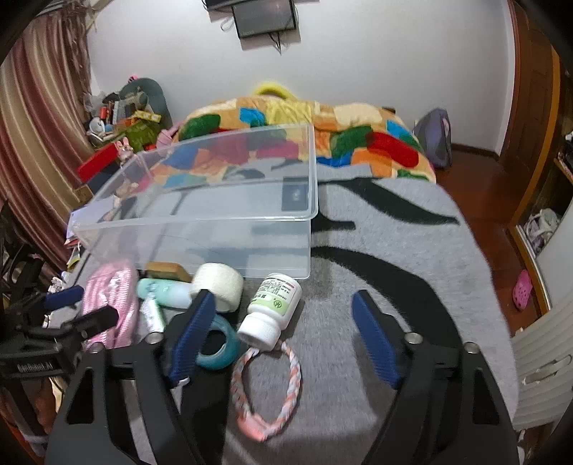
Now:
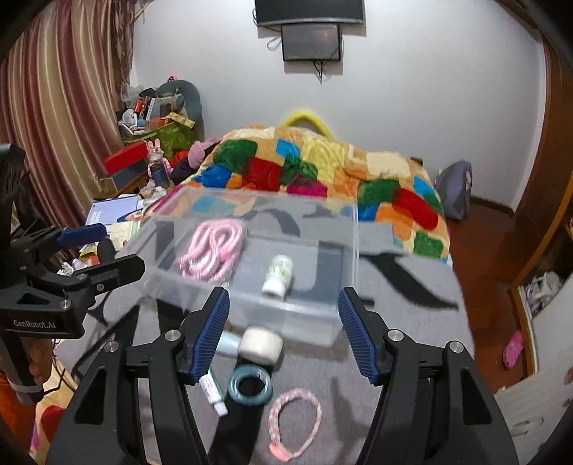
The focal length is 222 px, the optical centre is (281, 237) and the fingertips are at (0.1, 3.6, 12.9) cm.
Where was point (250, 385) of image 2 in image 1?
[212, 342]
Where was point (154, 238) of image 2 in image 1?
[118, 214]
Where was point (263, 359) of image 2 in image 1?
[221, 303]
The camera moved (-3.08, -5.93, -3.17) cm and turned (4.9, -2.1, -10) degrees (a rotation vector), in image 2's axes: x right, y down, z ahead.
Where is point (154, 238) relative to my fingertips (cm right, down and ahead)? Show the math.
In image 1: (118, 214)
Lens distortion: too large to triangulate
Depth ≈ 26.1 cm
Right of the camera ≈ -17.0 cm
Down from the camera ≈ 0.2 cm
Offset = (right, down, depth) − fingertips = (-17.0, 0.2, 26.1) − (0.1, 3.6, 12.9) = (-17.1, -3.4, 13.2) cm
Is that point where the fingertips would close? no
